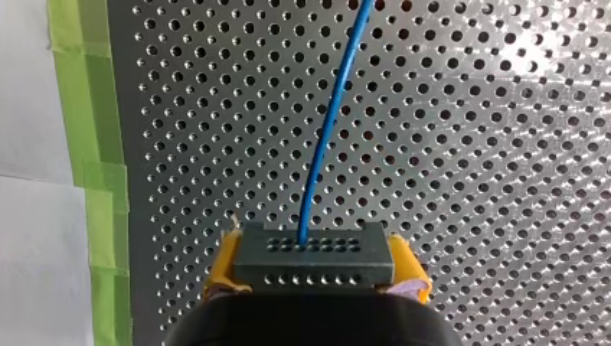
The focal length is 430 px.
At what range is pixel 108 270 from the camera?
42.8cm

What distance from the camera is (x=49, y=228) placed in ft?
1.378

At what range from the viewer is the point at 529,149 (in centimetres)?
35.7

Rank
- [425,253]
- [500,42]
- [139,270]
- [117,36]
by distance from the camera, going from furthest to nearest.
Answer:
[139,270]
[425,253]
[117,36]
[500,42]

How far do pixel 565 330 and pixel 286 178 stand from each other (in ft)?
0.983

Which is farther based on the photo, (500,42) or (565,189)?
(565,189)

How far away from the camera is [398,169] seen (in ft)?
1.222

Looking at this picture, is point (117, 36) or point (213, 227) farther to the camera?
point (213, 227)

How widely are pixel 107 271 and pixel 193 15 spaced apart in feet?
0.847

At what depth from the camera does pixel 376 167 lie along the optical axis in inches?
14.85

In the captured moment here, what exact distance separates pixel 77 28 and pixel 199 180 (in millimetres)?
157

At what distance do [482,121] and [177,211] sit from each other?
0.275 m

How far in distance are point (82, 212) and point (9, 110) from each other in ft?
0.356

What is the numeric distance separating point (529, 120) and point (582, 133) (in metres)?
0.044

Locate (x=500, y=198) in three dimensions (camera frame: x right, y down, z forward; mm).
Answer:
(165, 11, 372)

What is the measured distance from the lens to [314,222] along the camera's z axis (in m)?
0.397

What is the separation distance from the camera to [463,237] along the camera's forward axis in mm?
387

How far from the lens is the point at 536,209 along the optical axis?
1.224 ft

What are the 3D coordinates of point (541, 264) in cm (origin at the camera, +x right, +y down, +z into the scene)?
(20.9, 7.1, 39.0)

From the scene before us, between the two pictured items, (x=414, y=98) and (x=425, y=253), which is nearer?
(x=414, y=98)

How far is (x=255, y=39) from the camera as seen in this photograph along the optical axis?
34.5cm

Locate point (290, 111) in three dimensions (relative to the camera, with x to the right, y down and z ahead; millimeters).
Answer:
(-14, -61, 362)

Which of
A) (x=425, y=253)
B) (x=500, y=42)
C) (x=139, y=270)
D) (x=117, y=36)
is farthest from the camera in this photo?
(x=139, y=270)
